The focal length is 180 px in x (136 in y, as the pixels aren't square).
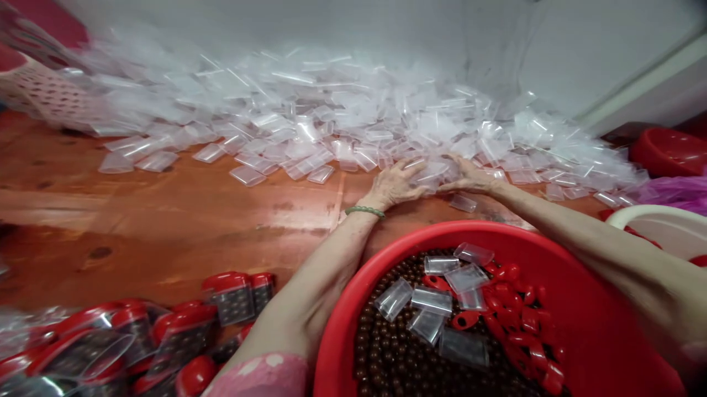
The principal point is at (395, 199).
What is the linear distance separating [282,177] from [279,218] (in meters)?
0.113

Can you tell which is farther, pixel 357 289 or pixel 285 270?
pixel 285 270

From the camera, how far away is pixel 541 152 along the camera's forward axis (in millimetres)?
456

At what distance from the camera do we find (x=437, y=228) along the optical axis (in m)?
0.210

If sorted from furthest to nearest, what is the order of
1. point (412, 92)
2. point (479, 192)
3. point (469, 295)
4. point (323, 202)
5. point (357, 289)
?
point (412, 92) → point (323, 202) → point (479, 192) → point (469, 295) → point (357, 289)

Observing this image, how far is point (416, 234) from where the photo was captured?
0.203 m

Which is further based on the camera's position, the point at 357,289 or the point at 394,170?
the point at 394,170

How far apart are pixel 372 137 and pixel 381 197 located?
21.2 centimetres

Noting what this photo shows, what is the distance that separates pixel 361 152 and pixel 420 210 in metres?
0.215

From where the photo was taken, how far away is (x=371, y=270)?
180mm

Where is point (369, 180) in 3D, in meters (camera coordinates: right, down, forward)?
(-0.055, -0.055, 0.380)

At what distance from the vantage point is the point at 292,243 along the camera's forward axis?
0.293 m

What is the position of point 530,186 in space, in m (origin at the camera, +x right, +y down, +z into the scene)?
(0.339, -0.045, 0.445)

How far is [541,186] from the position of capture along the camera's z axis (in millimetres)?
451

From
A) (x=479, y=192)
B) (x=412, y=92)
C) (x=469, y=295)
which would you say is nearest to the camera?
(x=469, y=295)

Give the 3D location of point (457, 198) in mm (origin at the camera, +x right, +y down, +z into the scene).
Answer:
(132, -6, 369)

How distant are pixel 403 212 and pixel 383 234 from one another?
0.228 ft

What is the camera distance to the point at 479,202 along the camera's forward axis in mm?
398

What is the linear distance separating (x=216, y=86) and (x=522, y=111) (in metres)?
0.697

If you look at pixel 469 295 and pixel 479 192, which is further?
pixel 479 192

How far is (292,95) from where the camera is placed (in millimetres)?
376

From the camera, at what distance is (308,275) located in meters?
0.204

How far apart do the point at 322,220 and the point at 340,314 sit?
0.199m
